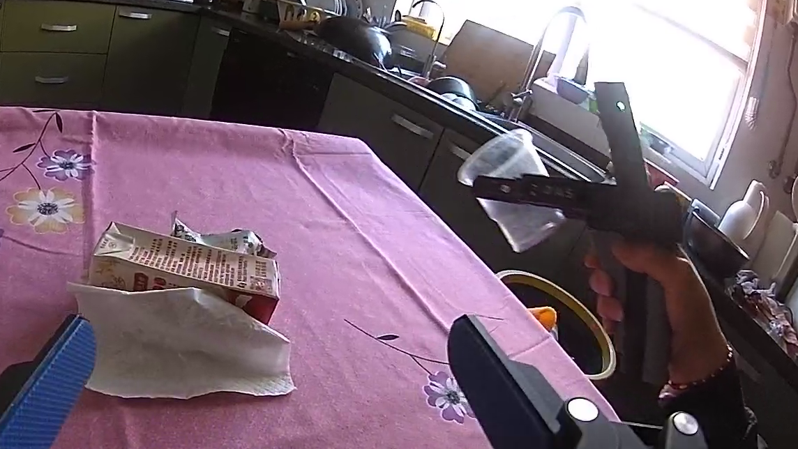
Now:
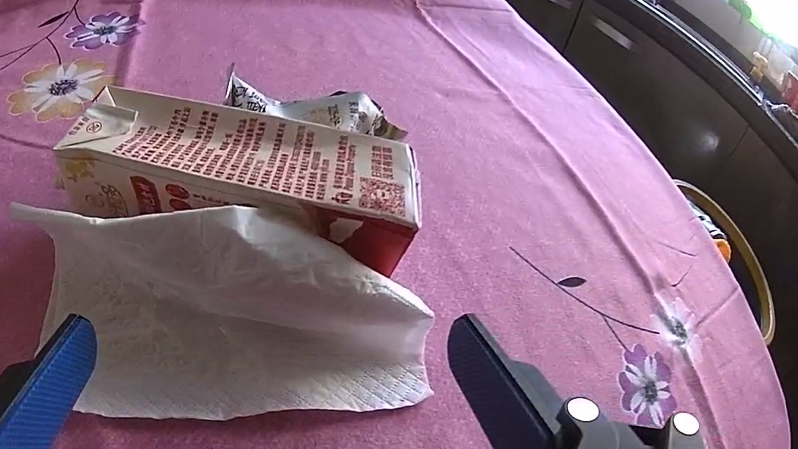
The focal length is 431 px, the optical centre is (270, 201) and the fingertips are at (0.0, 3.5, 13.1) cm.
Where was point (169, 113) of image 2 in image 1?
[150, 241]
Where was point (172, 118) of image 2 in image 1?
[152, 243]
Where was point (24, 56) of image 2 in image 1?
[9, 177]
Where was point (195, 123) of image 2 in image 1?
[165, 247]
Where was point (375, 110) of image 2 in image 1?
[257, 241]
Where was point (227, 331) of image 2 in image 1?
[182, 356]
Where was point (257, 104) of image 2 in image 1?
[190, 236]
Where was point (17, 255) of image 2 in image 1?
[48, 317]
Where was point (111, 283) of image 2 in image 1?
[116, 331]
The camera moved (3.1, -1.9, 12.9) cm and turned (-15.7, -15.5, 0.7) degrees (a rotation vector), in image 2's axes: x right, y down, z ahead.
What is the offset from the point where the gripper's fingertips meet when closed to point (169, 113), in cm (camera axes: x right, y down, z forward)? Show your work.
Match in image 1: (150, 241)
Lens distortion: small
Corrected for the turn = (150, 241) rotated by (15.7, 15.5, -0.7) degrees = (269, 123)
Disparity in x = 269 - 169 = 100 px
Pixels from centre = 269 - 270 = -1 px
Depth = (focal length * move right - pixels from centre * move ahead) / disparity = (431 * 3.1 - (-1) * 12.9) / 100 = (1336.1 - (-12.9)) / 100 = 1349 / 100 = 13.5 cm
Right of the camera = (x - centre x) * depth / focal length = (169 - 270) * 13.5 / 431 = -3.2 cm
Down from the camera = (y - centre y) * depth / focal length = (113 - 201) * 13.5 / 431 = -2.8 cm
From the fingertips = (right, down, depth) - fingertips = (-3.2, -2.8, 13.5) - (0.0, 3.5, 13.1) = (-3.2, -6.3, 0.4) cm
Between the fingers? no
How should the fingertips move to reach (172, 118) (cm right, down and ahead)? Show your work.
Match in image 1: (152, 243)
Lens distortion: small
Corrected for the turn = (152, 243) rotated by (15.7, 15.5, -0.7) degrees = (271, 125)
Disparity in x = 271 - 172 = 99 px
Pixels from centre = 271 - 270 = 1 px
Depth = (focal length * move right - pixels from centre * move ahead) / disparity = (431 * 3.1 - 1 * 12.9) / 99 = (1336.1 - 12.9) / 99 = 1323.2 / 99 = 13.4 cm
Right of the camera = (x - centre x) * depth / focal length = (172 - 270) * 13.4 / 431 = -3.0 cm
Down from the camera = (y - centre y) * depth / focal length = (118 - 201) * 13.4 / 431 = -2.6 cm
From the fingertips = (right, down, depth) - fingertips = (-3.0, -2.6, 13.4) - (0.0, 3.5, 13.1) = (-3.0, -6.1, 0.3) cm
Between the fingers? no
